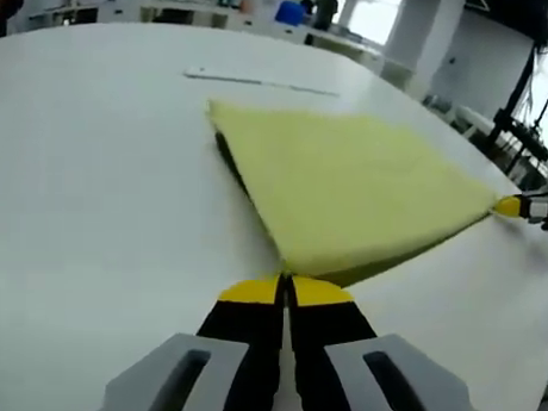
Query: point [413, 263] further than 30 centimeters from cam
(Y/N)
Result: N
Query: point [480, 303] further than 7 centimeters from cam
(Y/N)
Result: Y
Query: point [220, 155] further than 40 centimeters from cam
(Y/N)
Result: N
Query: point [109, 45] further than 66 centimeters from cam
(Y/N)
Result: N
Query: point [363, 25] further than 1000 centimeters from cam
(Y/N)
Result: N
Query: point [388, 161] further than 60 centimeters from cam
(Y/N)
Result: N
